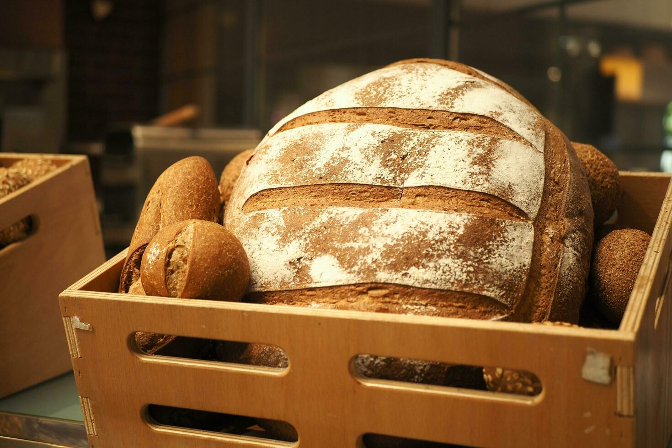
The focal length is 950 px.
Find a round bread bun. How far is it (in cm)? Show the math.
Location: (195, 263)
Edges: (142, 260), (248, 267)
Apparent span = sqrt((248 - 142)^2 + (267 - 260)^2) = 106 px
True span: about 8.3 cm
Distance = focal length * true span / apparent span = 950 * 8.3 / 106 = 74.4 cm
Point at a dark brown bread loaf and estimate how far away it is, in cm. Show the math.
Location: (171, 207)
Edges: (119, 290), (209, 163)
Apparent span = sqrt((209 - 119)^2 + (290 - 163)^2) = 156 px
True span: about 13.8 cm
Distance = focal length * true span / apparent span = 950 * 13.8 / 156 = 84.0 cm
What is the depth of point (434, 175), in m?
0.770
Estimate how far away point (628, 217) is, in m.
0.983
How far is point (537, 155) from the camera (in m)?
0.804
